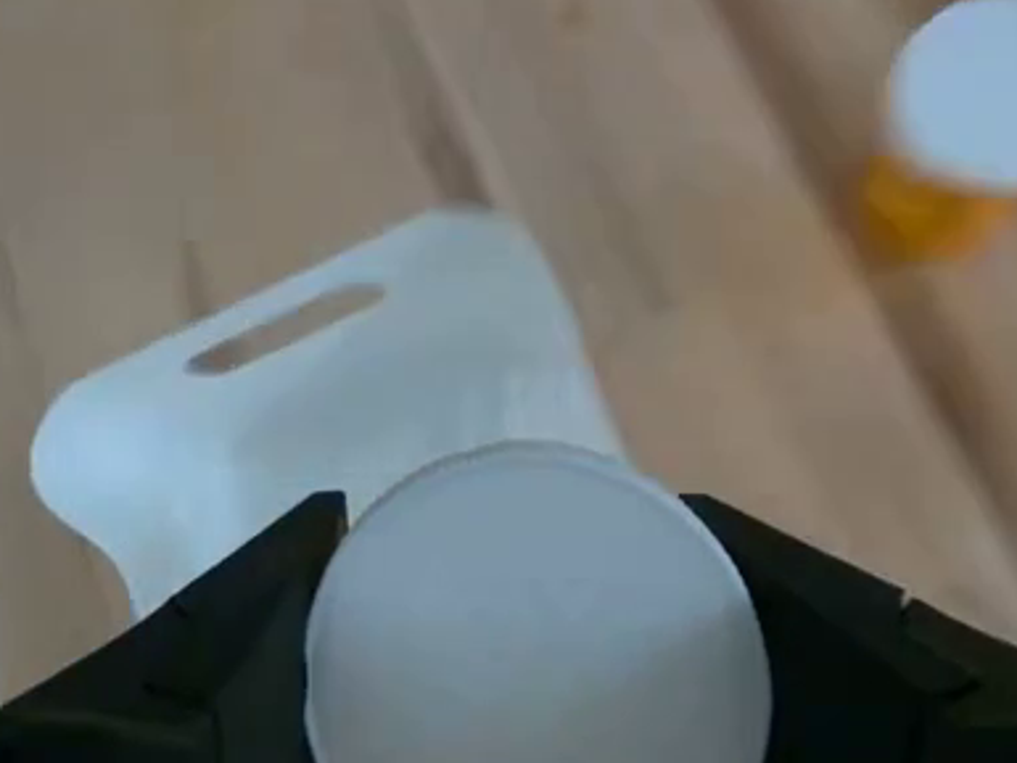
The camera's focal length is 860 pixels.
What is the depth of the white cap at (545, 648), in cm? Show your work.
True size: about 4.3 cm
Endpoints: (307, 648), (762, 648)
Apparent size = 762 - 307 = 455 px
Depth = focal length * true size / apparent size = 860 * 4.3 / 455 = 8.1 cm
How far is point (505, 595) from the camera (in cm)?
8.0
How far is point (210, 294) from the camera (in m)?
0.30
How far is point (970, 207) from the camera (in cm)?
21.2
